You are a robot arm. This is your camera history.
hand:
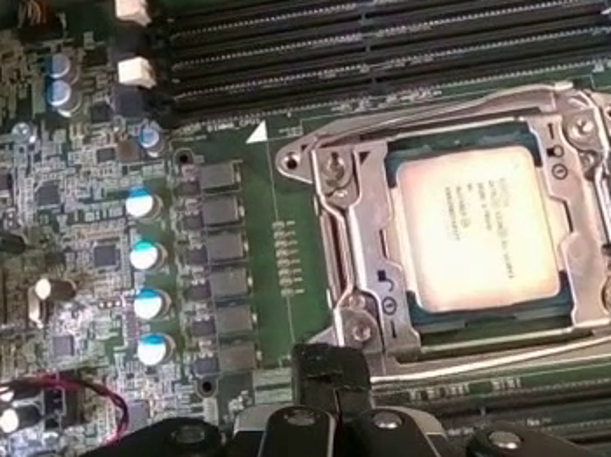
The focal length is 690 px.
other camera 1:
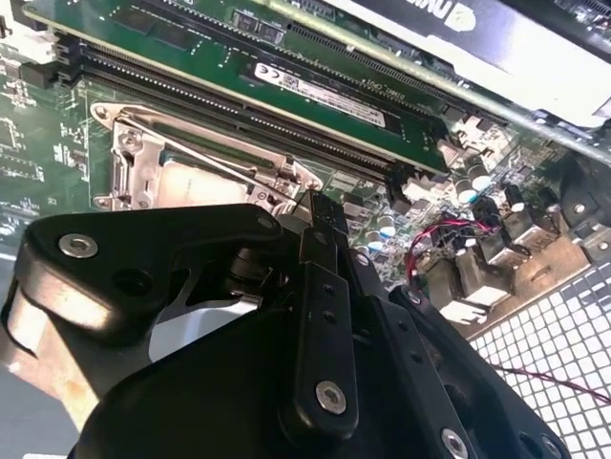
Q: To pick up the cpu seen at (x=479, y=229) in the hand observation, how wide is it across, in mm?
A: 40
